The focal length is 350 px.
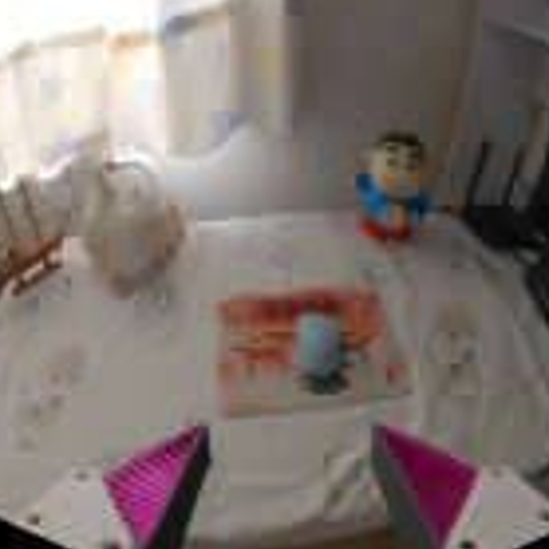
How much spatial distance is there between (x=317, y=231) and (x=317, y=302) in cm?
19.0

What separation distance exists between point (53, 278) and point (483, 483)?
70.4 centimetres

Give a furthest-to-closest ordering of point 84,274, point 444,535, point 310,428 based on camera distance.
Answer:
point 84,274 → point 310,428 → point 444,535

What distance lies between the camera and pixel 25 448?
1.097 ft

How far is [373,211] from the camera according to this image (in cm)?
63.0

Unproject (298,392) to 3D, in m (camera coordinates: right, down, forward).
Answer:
(0.030, 0.155, 0.434)

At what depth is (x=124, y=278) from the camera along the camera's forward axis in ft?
1.809

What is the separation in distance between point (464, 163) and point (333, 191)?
403 millimetres

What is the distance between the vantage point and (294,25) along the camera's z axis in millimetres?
553

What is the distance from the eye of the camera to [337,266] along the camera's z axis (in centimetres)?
61.0

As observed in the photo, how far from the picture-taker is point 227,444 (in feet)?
1.248

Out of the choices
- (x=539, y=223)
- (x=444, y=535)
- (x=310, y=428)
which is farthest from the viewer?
(x=539, y=223)

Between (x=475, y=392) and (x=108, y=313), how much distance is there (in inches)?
23.16

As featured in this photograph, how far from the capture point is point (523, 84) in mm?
666

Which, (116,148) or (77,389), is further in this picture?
(116,148)

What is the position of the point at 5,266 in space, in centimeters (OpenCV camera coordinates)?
(-50.3, -2.6, 49.4)

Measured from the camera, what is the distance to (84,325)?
498mm

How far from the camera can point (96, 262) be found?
0.566m

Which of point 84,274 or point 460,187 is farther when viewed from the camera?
point 460,187

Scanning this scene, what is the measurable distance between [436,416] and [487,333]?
20.1 centimetres

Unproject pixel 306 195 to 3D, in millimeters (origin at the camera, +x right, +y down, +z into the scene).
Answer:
(84, -216, 923)

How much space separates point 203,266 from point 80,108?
53.0 centimetres

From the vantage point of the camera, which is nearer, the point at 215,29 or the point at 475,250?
the point at 215,29
